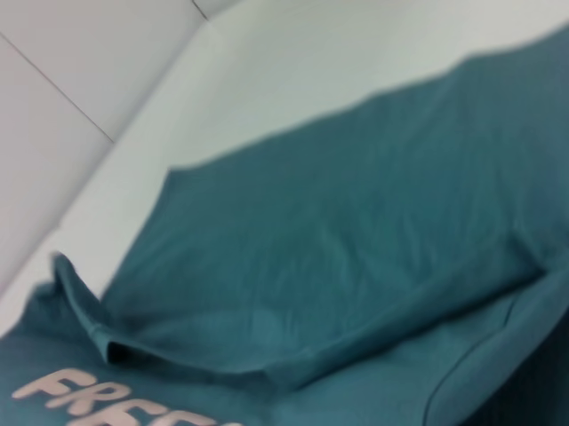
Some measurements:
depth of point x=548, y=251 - 0.310 m
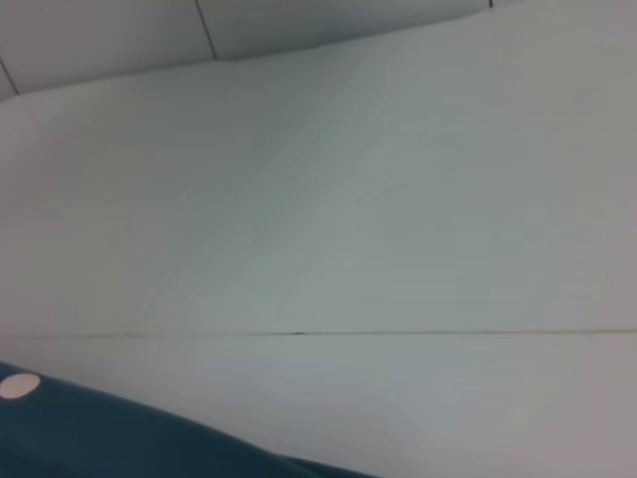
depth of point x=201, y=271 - 0.465 m
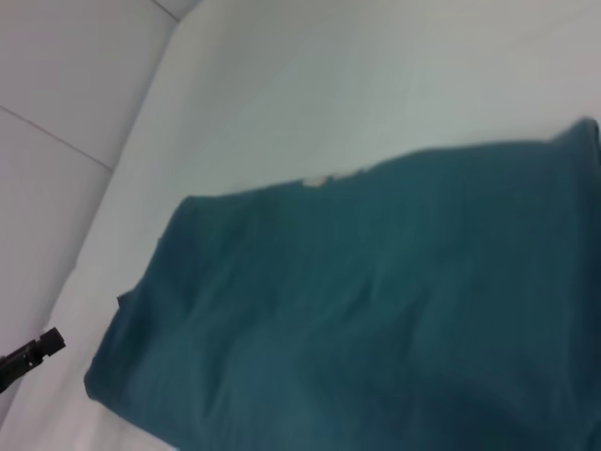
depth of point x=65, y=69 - 1.048 m
